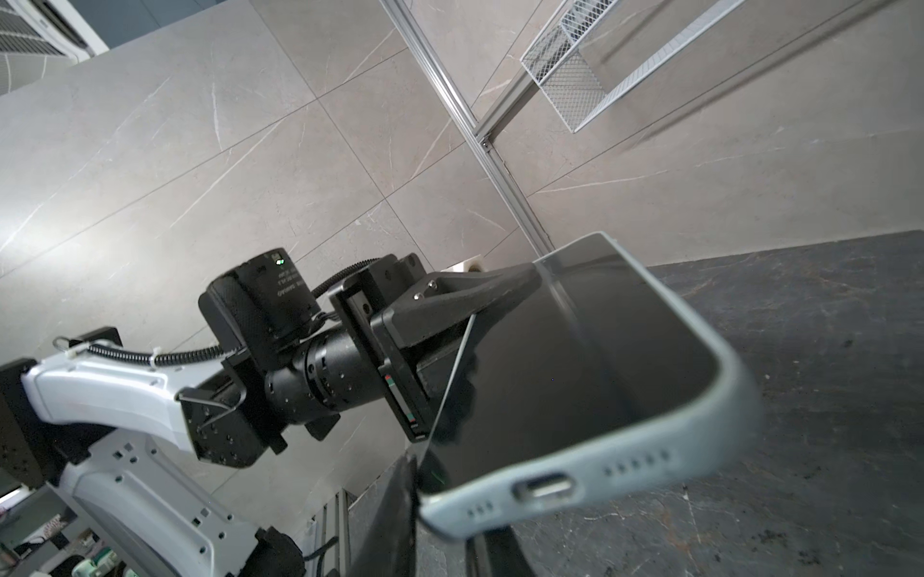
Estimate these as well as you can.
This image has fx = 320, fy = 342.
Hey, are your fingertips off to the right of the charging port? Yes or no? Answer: no
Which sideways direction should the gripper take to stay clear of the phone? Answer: left
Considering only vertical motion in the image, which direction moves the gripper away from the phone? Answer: down
